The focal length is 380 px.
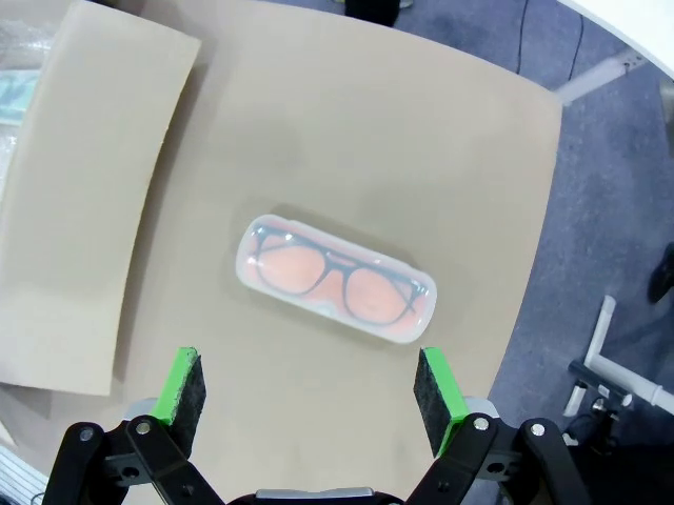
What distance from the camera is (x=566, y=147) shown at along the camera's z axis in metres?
1.208

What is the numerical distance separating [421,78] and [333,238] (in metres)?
0.165

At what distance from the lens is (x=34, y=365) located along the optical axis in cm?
25.4

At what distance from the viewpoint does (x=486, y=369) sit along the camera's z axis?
1.080 ft

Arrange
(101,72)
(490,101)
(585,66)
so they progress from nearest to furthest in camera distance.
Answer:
(101,72) < (490,101) < (585,66)

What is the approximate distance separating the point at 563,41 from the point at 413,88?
1.419 meters

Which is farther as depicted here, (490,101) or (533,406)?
(533,406)

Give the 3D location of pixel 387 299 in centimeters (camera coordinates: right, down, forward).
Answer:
(4.1, 3.3, 31.8)

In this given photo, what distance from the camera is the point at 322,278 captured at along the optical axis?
0.319 m

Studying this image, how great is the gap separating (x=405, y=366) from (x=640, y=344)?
159.0cm

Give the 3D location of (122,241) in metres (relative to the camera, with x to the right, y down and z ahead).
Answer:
(-0.182, -0.016, 0.287)

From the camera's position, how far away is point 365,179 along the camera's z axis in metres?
0.316

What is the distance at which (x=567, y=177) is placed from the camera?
1216 millimetres

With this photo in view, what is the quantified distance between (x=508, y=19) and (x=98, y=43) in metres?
1.482

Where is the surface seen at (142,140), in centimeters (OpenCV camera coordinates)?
(-16.2, -9.9, 27.7)

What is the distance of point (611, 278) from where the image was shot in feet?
4.071

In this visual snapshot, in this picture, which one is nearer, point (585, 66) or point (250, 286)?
point (250, 286)

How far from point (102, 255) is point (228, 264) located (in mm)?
111

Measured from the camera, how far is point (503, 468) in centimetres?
8.7

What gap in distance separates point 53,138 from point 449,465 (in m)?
0.327

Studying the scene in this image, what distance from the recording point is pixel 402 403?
330 mm

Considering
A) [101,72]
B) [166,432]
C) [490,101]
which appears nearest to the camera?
[166,432]

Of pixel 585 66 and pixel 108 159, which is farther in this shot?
pixel 585 66
